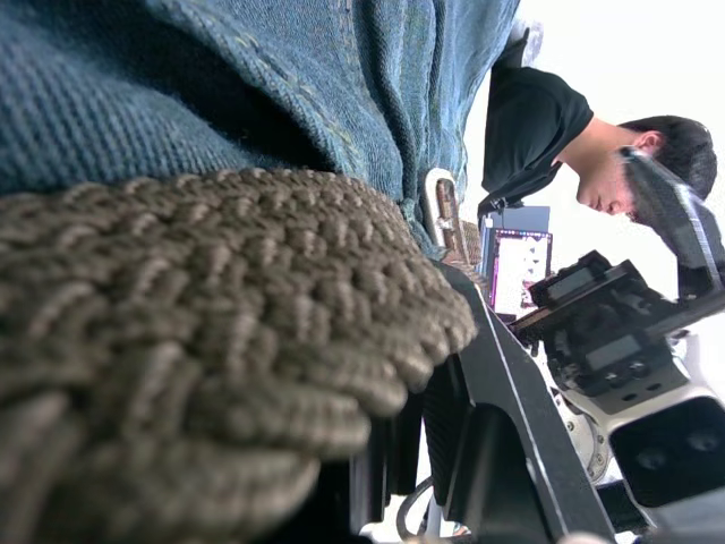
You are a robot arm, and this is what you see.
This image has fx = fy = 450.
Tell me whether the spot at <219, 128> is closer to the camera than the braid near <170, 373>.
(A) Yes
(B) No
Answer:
B
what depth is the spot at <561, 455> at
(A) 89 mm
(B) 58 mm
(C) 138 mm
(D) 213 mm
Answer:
B
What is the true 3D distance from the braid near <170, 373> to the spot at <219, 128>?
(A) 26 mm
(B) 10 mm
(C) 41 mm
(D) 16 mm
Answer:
C
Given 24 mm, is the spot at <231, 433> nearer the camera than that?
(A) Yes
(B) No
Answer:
B
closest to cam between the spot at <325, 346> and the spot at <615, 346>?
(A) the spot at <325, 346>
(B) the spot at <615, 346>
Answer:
A
